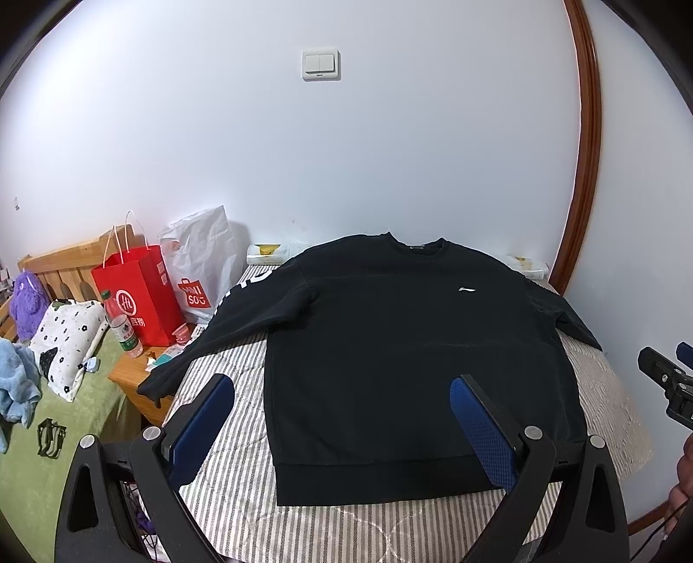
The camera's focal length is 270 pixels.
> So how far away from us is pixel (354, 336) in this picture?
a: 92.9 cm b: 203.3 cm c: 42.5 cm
c
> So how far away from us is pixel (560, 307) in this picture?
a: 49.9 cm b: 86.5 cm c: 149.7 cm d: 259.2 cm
a
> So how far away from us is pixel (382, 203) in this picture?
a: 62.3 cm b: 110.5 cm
a
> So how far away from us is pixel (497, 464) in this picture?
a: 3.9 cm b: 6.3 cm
b
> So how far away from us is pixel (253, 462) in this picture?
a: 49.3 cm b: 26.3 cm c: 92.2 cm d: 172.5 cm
b
